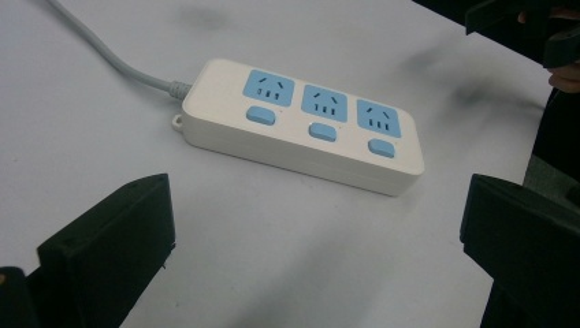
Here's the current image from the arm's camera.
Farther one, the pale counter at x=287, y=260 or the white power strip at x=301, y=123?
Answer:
white power strip
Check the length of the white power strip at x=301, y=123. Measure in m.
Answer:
0.165
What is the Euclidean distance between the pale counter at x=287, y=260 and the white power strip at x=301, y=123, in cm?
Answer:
8.8
